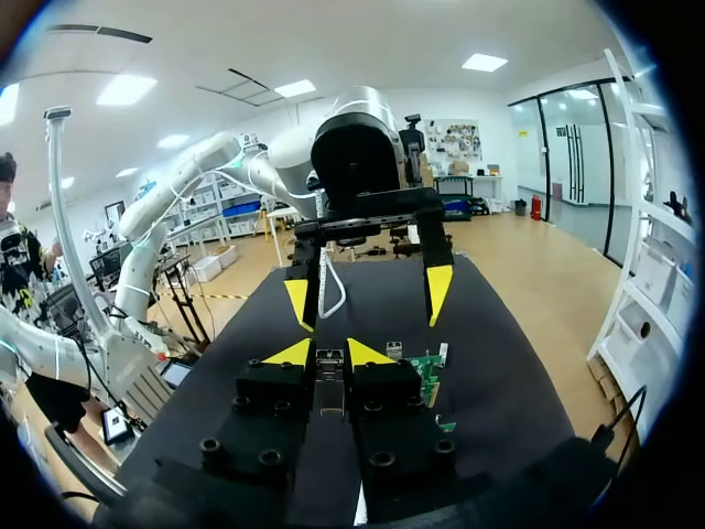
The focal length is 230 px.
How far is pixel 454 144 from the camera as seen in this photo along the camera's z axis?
3.535 meters

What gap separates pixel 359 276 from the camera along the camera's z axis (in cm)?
68.4

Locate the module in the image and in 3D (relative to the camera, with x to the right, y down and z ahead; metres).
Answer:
(329, 379), at (-0.004, 0.059, 0.100)

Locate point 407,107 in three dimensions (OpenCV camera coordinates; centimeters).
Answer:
(124.7, -268.0, 342.3)

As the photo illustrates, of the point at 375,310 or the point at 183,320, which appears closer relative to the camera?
the point at 375,310

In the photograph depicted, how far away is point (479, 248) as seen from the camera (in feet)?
7.701

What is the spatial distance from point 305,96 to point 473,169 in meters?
3.375

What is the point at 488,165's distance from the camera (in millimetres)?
3529

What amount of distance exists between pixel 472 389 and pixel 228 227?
5011 mm

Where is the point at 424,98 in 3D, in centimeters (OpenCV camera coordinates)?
(157.6, -286.2, 328.5)

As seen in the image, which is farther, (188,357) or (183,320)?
(183,320)

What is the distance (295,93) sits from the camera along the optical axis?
10.476 ft

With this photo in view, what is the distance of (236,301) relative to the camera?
86.00 inches

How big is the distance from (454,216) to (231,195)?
4206 millimetres

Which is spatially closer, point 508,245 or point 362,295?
point 362,295

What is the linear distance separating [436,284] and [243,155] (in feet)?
1.947

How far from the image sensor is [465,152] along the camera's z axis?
3.542 meters

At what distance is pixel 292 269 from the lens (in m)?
0.184
